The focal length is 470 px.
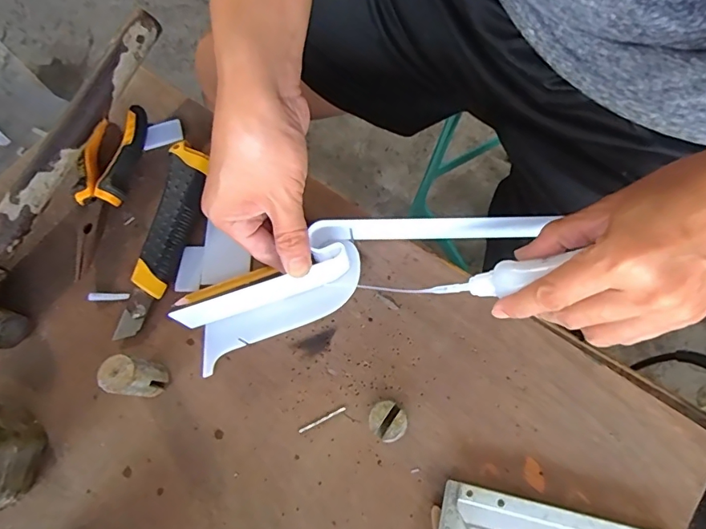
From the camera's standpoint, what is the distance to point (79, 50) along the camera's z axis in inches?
58.57

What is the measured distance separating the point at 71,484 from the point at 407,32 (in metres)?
0.496

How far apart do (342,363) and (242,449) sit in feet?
0.304

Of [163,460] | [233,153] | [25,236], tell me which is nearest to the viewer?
[233,153]

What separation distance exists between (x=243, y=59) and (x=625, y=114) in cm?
30.0

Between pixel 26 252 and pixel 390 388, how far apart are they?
32.1 centimetres

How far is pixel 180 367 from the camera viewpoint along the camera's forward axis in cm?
36.6

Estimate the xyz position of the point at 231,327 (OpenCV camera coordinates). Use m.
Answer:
(-0.094, 0.049, 0.372)

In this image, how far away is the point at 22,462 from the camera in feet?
1.101

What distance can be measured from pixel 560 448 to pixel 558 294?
0.428 feet

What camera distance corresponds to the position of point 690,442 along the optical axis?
1.033 feet

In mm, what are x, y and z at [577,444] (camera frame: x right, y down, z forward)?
(157, 126, 323)

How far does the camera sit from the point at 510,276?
30.4 cm

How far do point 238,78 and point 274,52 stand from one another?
0.031 meters

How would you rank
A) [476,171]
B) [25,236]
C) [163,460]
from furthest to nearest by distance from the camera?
[476,171], [25,236], [163,460]

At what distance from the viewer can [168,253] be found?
15.13 inches

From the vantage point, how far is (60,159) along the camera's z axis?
0.395m

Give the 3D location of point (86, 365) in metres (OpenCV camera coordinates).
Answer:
(-0.205, 0.078, 0.375)

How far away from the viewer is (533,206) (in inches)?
18.74

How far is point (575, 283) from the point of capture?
253 millimetres

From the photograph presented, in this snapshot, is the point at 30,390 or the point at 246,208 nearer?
the point at 246,208

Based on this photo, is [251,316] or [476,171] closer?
[251,316]
